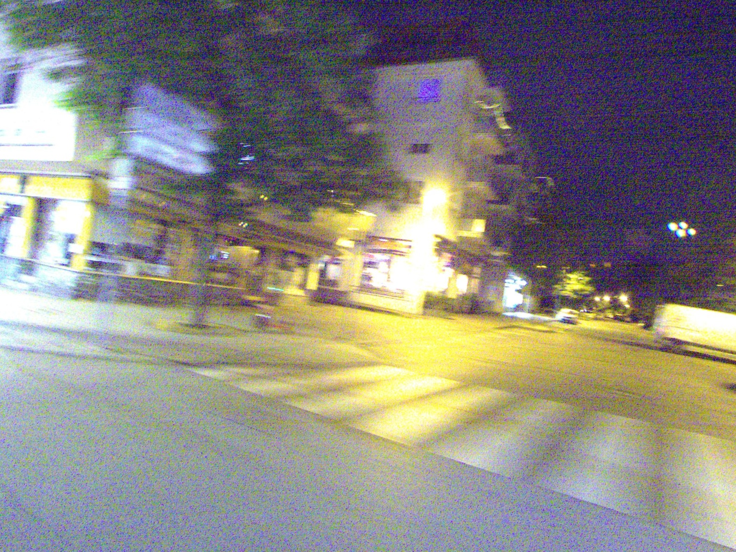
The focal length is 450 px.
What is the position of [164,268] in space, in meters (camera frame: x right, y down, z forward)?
(-6.36, -0.22, 14.53)

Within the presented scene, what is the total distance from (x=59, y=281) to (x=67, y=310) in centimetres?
263

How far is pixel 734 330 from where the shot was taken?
75.6 ft

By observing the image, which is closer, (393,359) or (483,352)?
(393,359)

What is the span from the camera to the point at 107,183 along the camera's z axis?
1145cm

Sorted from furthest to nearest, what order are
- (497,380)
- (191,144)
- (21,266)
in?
(21,266) → (497,380) → (191,144)

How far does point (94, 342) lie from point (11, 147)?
25.3 ft

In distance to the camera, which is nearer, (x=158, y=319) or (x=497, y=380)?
(x=497, y=380)

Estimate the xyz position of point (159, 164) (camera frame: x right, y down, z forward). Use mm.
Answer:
(-3292, -1695, 7395)

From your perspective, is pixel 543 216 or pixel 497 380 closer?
pixel 497 380

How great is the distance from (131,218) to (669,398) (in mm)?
14266

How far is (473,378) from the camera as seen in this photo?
351 inches

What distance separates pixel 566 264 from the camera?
2857 centimetres

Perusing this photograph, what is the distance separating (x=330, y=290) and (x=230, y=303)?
8.40m

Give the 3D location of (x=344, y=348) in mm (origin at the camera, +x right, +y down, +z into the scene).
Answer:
(-558, 1667, 10826)

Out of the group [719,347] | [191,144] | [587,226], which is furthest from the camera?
[587,226]

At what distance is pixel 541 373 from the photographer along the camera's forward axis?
10.7 metres

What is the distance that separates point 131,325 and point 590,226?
27.2 m

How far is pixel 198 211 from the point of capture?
45.3ft

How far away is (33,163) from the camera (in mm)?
11589

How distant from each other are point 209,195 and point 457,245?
68.4 feet

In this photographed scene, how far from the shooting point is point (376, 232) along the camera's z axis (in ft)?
89.2

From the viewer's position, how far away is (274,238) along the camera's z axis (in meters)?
16.0
